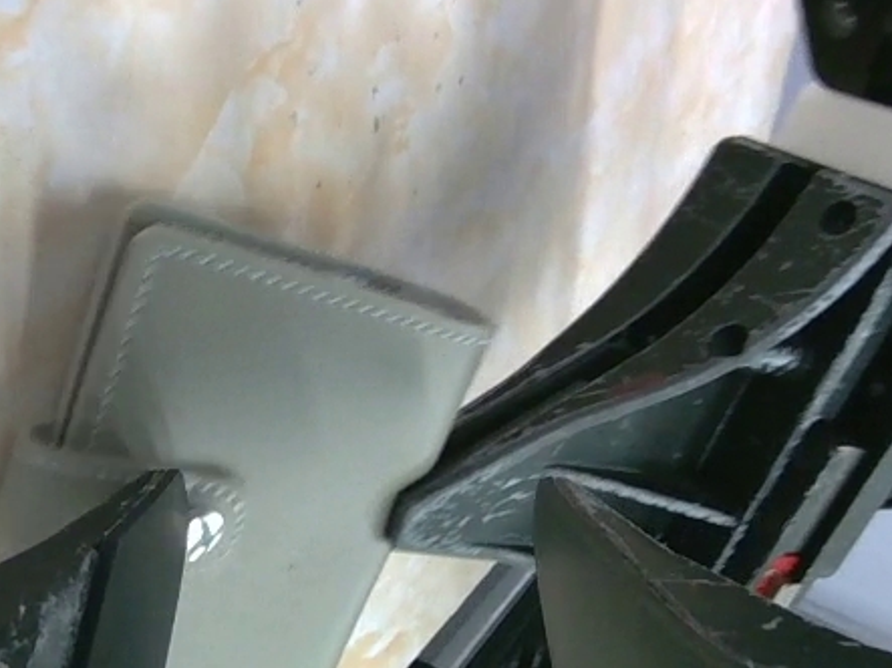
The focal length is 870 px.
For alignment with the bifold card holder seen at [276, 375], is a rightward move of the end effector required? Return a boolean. False
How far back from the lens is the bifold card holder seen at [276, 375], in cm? 15.4 cm
